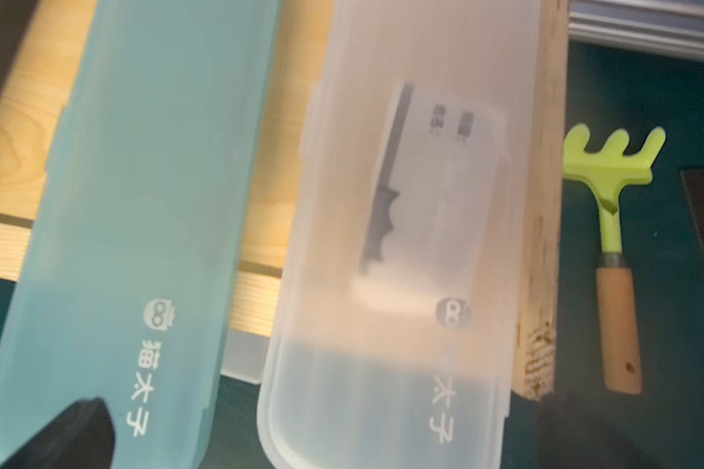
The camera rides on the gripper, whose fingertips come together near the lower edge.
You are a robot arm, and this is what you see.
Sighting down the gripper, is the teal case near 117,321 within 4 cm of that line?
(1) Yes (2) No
(2)
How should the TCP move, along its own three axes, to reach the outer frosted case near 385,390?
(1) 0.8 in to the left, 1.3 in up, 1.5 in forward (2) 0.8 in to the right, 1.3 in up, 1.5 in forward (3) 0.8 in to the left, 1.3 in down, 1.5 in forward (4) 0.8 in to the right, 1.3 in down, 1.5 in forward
(4)
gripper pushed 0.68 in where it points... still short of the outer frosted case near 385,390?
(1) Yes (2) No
(1)
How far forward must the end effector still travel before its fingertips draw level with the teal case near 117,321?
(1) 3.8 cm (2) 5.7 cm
(2)
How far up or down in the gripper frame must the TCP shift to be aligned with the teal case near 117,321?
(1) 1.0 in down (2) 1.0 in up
(1)
